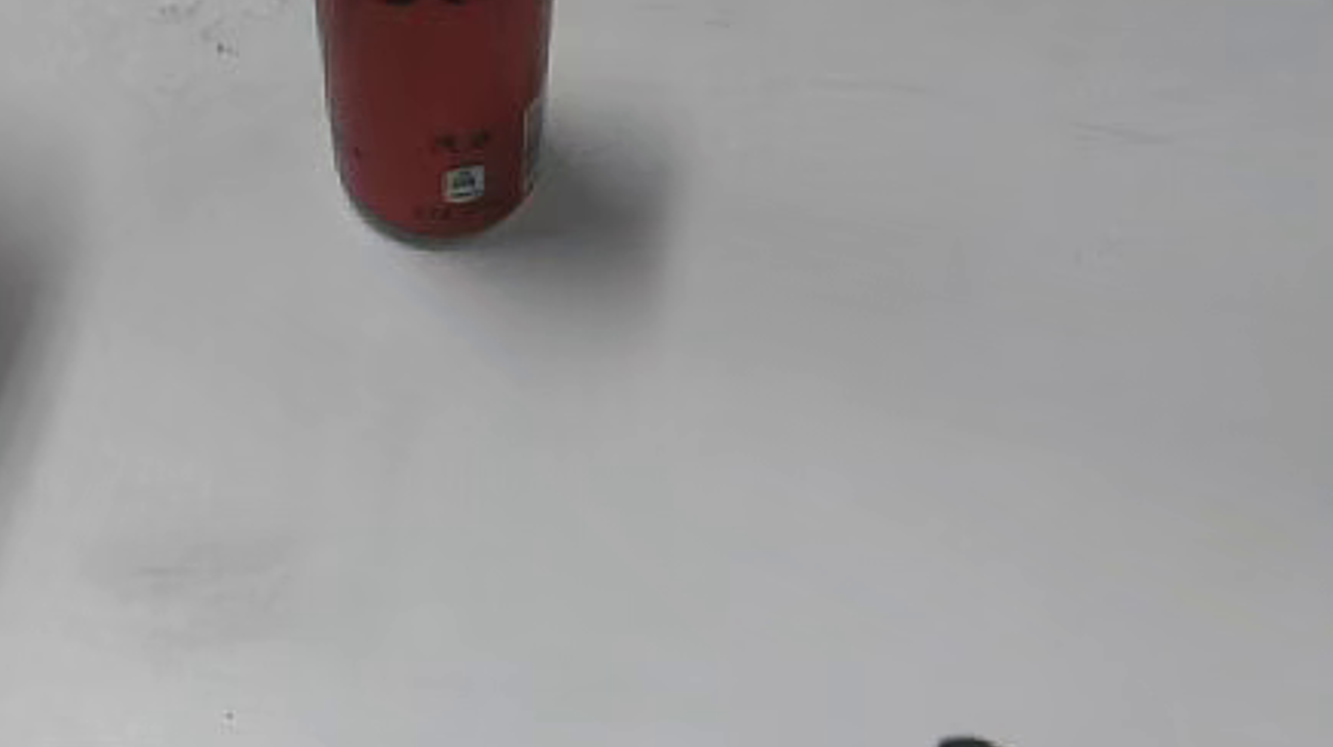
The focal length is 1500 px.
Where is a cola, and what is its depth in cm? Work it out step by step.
Position in the image: (430, 44)
Endpoints: (326, 61), (546, 61)
Span in pixels = 546 - 326 = 220 px
True span ≈ 5.1 cm
Depth = focal length · true span / span in pixels = 1500 · 5.1 / 220 = 34.8 cm
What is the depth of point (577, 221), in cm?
40.1
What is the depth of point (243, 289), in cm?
38.7
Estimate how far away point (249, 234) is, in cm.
39.4
